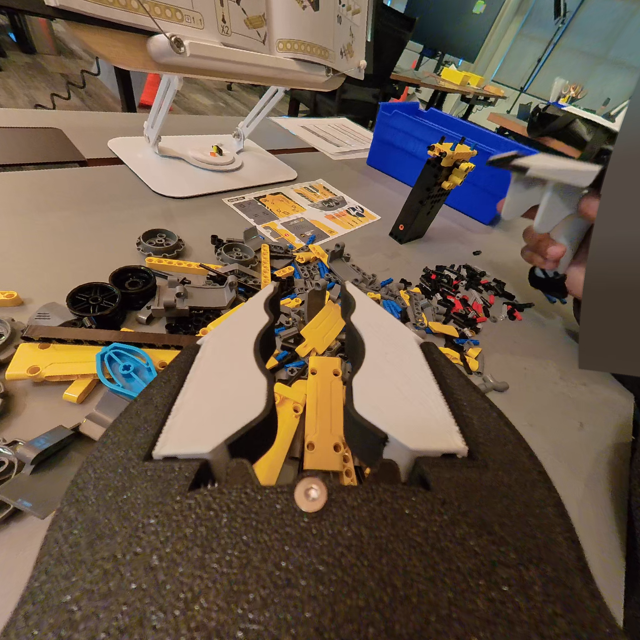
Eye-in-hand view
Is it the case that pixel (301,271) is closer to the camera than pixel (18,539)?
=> no
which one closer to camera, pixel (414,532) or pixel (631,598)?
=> pixel (414,532)
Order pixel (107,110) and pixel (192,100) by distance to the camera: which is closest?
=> pixel (107,110)
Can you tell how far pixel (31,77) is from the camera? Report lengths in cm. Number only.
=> 213
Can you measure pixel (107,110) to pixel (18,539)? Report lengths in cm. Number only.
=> 296
